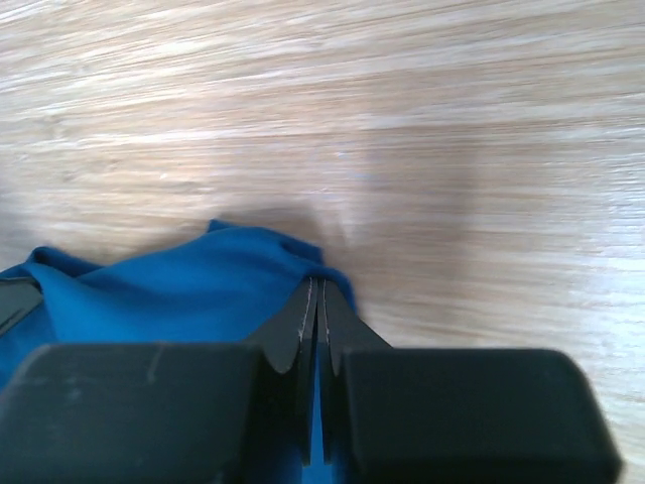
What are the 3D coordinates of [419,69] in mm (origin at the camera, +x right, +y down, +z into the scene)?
(30, -53, 121)

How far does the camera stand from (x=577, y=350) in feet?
0.40

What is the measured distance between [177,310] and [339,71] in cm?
12.1

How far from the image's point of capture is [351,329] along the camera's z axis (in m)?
0.10

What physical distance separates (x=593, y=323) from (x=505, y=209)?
4.4 cm

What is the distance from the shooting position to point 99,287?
19.9 cm

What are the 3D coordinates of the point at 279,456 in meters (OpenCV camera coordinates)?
(-0.007, 0.033, 0.061)

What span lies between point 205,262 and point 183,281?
0.02 meters

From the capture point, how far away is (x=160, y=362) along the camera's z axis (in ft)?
0.11

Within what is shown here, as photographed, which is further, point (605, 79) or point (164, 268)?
point (164, 268)

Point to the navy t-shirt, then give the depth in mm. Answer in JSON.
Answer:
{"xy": [181, 292], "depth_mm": 177}

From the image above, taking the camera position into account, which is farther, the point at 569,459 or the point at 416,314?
the point at 416,314

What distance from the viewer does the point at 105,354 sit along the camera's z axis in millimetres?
35

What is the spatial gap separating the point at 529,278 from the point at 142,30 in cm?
17.4

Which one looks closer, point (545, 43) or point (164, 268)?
point (545, 43)

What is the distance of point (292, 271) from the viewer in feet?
0.49

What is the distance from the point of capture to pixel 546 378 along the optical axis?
0.03m

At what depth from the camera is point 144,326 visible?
18.2 centimetres
